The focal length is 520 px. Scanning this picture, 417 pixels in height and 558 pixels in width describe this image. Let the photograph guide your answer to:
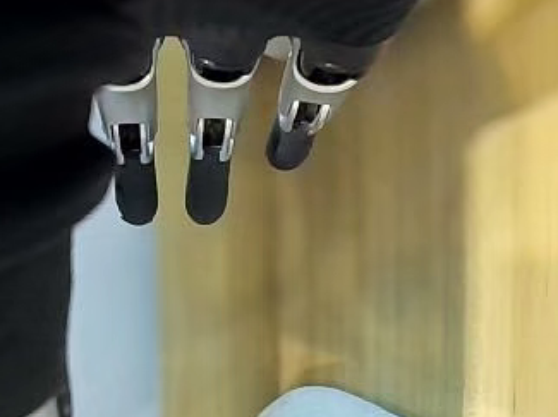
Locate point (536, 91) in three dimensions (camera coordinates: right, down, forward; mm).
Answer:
(68, -31, 156)

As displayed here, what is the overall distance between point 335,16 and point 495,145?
10.7 cm

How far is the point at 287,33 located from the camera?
77 mm

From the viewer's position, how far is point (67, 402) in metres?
0.067

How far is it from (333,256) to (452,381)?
77 mm

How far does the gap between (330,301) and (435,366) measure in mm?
66

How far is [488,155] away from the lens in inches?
6.69

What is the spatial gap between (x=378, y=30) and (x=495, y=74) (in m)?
0.093

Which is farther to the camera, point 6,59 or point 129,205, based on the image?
point 129,205

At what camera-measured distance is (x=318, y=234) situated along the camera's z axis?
10.12 inches

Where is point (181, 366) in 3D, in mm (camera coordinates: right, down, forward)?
(-57, 94, 298)

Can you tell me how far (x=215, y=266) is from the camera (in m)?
0.302

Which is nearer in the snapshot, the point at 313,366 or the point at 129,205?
the point at 129,205

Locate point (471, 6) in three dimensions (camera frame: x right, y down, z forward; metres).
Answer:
(0.055, -0.060, 0.170)

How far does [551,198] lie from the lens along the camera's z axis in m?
0.155

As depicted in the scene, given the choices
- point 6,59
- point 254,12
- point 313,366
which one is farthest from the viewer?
point 313,366

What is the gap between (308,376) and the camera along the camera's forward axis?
277mm

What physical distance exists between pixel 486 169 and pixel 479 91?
0.076 ft

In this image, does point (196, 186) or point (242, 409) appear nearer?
point (196, 186)

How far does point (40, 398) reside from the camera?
0.188 ft

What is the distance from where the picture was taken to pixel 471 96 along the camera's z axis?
174mm

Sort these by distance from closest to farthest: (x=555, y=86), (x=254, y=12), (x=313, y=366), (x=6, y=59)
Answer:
(x=6, y=59) < (x=254, y=12) < (x=555, y=86) < (x=313, y=366)

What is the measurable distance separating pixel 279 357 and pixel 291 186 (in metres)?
0.103
